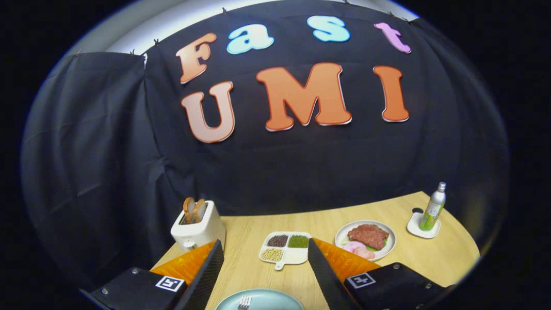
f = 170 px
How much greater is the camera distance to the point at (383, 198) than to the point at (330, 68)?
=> 11.9 cm
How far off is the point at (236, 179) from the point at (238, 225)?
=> 26.9 cm
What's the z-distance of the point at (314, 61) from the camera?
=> 59.2 cm
